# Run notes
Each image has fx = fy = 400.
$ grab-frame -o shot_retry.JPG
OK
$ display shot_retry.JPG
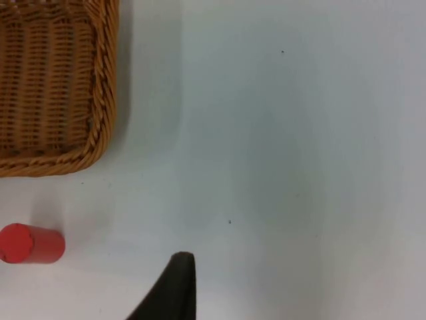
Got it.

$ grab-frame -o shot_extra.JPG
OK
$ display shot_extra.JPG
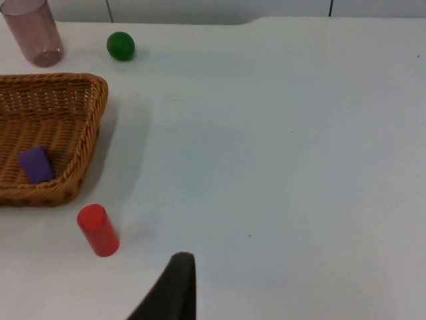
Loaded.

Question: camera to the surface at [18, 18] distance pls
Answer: Depth: 60.1 centimetres.

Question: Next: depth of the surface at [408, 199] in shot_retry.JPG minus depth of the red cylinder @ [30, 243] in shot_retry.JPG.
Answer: About 5.4 centimetres further away.

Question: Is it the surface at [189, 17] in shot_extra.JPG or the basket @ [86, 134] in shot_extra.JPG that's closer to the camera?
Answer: It's the basket @ [86, 134] in shot_extra.JPG.

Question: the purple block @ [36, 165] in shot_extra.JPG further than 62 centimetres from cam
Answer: No.

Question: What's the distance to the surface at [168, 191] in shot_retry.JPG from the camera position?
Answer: 36.5 centimetres or so.

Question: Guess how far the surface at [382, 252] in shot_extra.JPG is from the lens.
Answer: The surface at [382, 252] in shot_extra.JPG sits about 42.7 centimetres away.

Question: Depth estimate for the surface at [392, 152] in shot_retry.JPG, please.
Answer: 36.4 centimetres or so.

